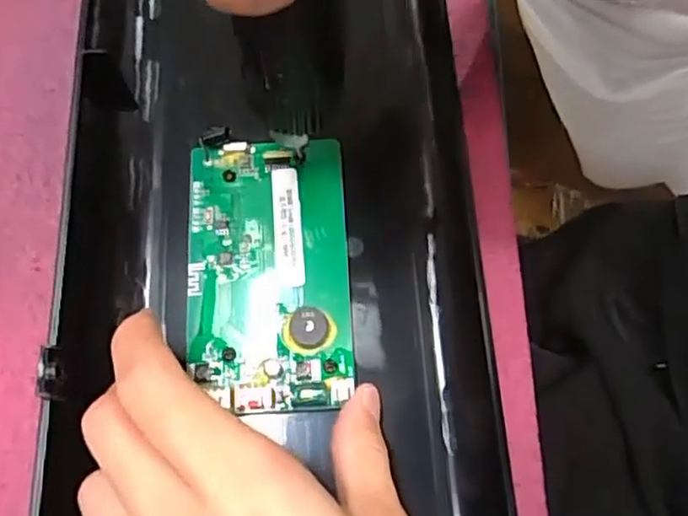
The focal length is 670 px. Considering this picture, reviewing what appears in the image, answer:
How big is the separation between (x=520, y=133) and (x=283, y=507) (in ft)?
2.358

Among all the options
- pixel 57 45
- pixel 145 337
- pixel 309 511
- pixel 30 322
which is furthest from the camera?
pixel 57 45

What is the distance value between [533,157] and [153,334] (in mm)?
727

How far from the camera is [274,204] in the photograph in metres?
0.261

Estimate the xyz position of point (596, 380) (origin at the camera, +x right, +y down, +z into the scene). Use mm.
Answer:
(155, 75, 410)

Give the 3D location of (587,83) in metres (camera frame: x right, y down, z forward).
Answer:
(0.146, -0.105, 0.401)

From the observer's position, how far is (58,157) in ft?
0.924

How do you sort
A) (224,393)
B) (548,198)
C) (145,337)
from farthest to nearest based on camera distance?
(548,198)
(224,393)
(145,337)

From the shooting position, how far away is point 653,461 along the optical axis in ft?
1.255

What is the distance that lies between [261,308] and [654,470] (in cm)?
26.6

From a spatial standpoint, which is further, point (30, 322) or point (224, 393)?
point (30, 322)

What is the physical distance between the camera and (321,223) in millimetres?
260

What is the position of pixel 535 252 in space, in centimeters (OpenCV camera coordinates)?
(13.1, -0.4, 45.4)

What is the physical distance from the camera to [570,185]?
0.880 metres

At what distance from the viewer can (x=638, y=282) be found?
0.420m

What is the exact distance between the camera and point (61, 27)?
30.7cm

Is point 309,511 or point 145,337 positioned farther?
point 145,337

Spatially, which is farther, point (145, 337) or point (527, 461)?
point (527, 461)

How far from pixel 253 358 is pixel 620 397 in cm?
26.1

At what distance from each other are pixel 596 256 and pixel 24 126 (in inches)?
13.50

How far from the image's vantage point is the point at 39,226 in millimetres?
269

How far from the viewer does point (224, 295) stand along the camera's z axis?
249mm

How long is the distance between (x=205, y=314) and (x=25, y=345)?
0.070 metres
